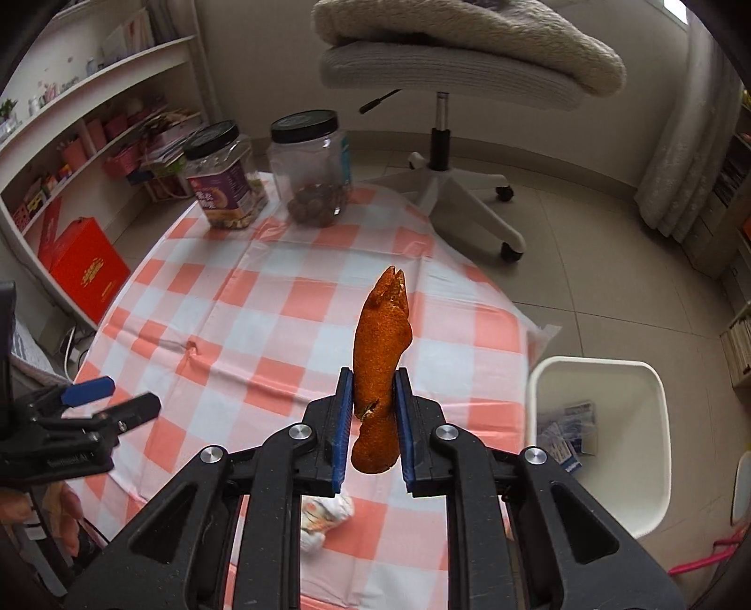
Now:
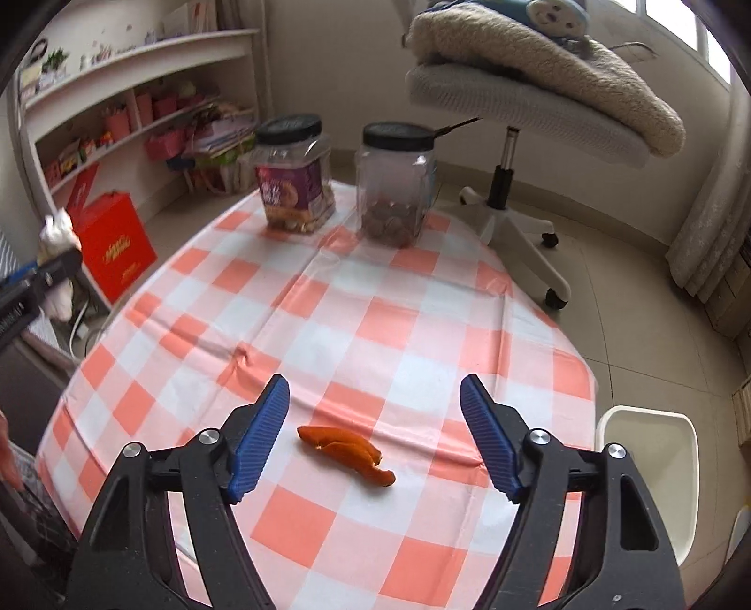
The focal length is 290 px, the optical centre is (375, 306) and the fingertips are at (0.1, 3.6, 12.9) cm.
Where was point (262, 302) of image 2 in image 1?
[206, 298]
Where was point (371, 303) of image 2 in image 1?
[294, 283]
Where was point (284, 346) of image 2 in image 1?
[224, 333]
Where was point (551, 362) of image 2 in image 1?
[473, 317]
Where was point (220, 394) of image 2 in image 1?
[179, 382]
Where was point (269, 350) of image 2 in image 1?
[212, 339]
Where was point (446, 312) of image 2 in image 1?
[362, 281]
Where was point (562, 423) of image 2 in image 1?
[486, 379]
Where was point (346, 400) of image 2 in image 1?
[273, 372]
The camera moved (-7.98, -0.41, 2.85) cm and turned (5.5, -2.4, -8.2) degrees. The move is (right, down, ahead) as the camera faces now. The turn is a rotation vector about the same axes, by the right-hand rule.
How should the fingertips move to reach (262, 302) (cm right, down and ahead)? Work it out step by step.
Match in image 1: (206, 298)
Lens distortion: too large to triangulate
Depth ≈ 33.3 cm
Right of the camera ≈ -13.7 cm
Down from the camera ≈ -0.5 cm
Offset = (right, down, depth) - fingertips = (-13.7, -0.5, 33.3) - (0.1, 3.6, 12.9) = (-13.8, -4.1, 20.4) cm
Between the fingers? no
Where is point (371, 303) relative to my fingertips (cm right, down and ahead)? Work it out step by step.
Match in image 1: (294, 283)
Lens distortion: small
With the camera's turn undone = (294, 283) rotated by (-5.5, 2.4, 8.2) degrees = (309, 301)
Shift in x = 309 - 371 = -62 px
Pixels from centre = 309 - 375 = -66 px
Depth = (focal length × move right - pixels from centre × move ahead) / shift = (290 × (-7.98) - (-66) × 2.85) / (-62) = (-2314.2 - (-188.1)) / (-62) = -2126.1 / (-62) = 34.3 cm
Right of the camera = (x - centre x) × depth / focal length = (371 - 375) × 34.3 / 290 = -0.5 cm
Down from the camera = (y - centre y) × depth / focal length = (303 - 306) × 34.3 / 290 = -0.4 cm
Offset = (right, down, depth) - fingertips = (-0.5, -0.4, 34.3) - (0.1, 3.6, 12.9) = (-0.6, -4.0, 21.4) cm
Between the fingers? no
